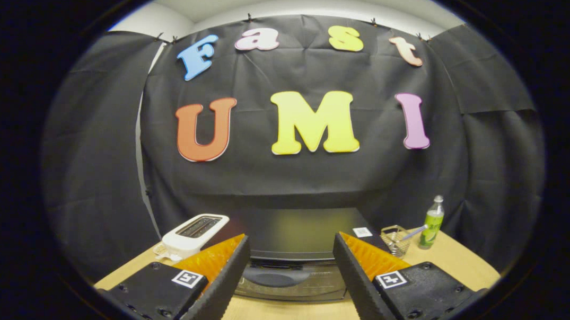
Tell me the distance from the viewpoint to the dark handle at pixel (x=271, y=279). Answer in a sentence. From the viewpoint of this photo, the dark handle at pixel (x=271, y=279) is 19.3 centimeters away.
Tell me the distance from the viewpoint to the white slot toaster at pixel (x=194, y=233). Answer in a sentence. From the viewpoint of this photo, the white slot toaster at pixel (x=194, y=233) is 33.5 centimeters away.
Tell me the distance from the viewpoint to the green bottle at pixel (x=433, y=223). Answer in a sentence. From the viewpoint of this photo, the green bottle at pixel (x=433, y=223) is 31.2 centimeters away.
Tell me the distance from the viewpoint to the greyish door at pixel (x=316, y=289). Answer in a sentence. From the viewpoint of this photo, the greyish door at pixel (x=316, y=289) is 21.1 centimeters away.
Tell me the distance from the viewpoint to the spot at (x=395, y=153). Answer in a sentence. From the viewpoint of this photo, the spot at (x=395, y=153) is 58.6 centimeters away.
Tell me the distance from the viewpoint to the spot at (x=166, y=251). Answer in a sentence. From the viewpoint of this photo, the spot at (x=166, y=251) is 39.7 centimeters away.
